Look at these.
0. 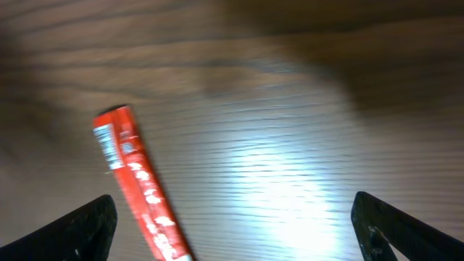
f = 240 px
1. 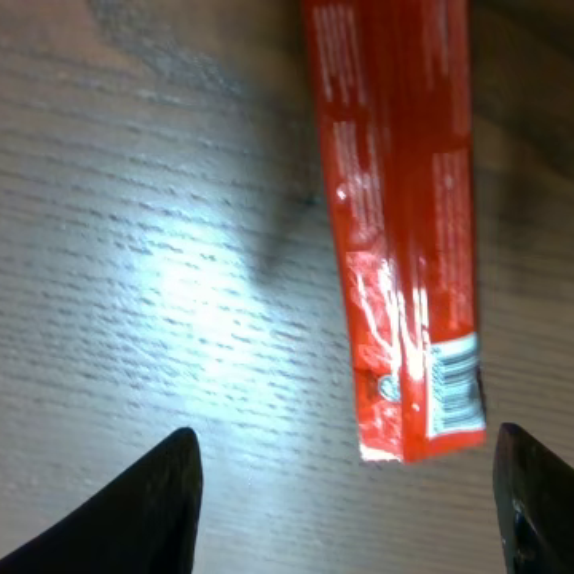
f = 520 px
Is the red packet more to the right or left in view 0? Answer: left
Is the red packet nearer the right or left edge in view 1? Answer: right
